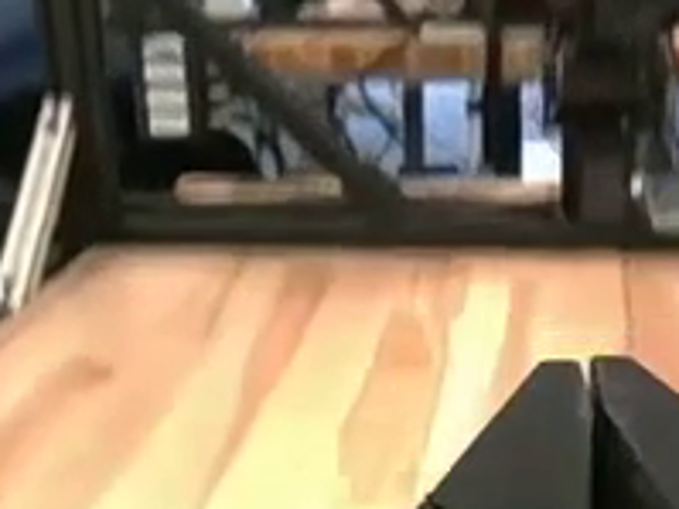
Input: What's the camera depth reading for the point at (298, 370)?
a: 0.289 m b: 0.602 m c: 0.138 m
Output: b
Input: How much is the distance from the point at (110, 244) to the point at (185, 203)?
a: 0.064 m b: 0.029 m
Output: a
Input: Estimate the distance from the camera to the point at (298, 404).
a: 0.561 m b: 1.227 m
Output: a
